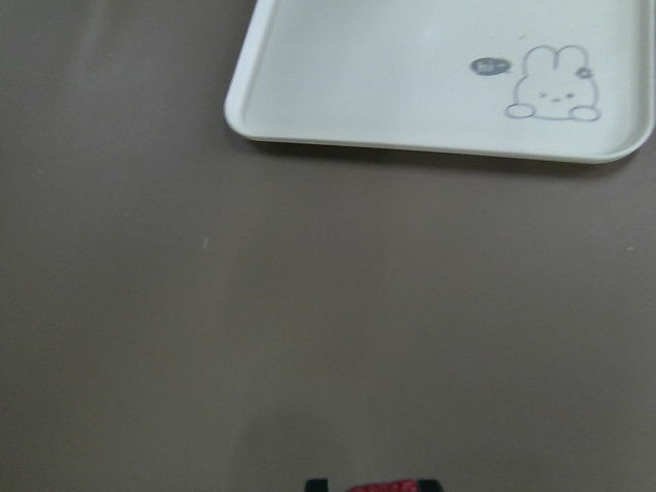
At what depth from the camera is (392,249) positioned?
1.078 feet

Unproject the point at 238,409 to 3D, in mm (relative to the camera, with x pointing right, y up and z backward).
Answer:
(-59, -108, -317)

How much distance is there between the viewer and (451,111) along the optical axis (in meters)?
0.352

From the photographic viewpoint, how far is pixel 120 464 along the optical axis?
32.4 centimetres

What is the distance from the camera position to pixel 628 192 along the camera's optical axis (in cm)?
30.3

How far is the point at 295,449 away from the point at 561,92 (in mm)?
301

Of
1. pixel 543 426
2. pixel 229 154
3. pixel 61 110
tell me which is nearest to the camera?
pixel 543 426

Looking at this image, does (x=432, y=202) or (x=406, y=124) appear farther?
(x=406, y=124)

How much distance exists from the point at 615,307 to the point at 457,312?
0.297ft

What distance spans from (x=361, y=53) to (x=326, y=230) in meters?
0.156

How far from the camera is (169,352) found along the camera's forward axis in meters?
0.344

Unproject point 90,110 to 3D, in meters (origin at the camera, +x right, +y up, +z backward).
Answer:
(-0.221, 0.126, -0.448)

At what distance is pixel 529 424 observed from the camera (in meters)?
0.273

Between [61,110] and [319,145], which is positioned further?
[61,110]

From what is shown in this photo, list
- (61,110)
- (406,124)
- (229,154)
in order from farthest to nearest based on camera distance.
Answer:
(61,110)
(229,154)
(406,124)

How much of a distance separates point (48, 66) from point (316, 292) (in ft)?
1.248

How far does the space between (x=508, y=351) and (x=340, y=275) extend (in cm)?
11.7

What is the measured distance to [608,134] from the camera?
31.7cm

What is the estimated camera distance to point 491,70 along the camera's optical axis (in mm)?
356

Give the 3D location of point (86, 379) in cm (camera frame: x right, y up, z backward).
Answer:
(-17.7, -9.8, -35.3)

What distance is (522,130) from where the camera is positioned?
332 millimetres

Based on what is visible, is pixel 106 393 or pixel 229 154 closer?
pixel 106 393

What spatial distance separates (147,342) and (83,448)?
0.083 metres
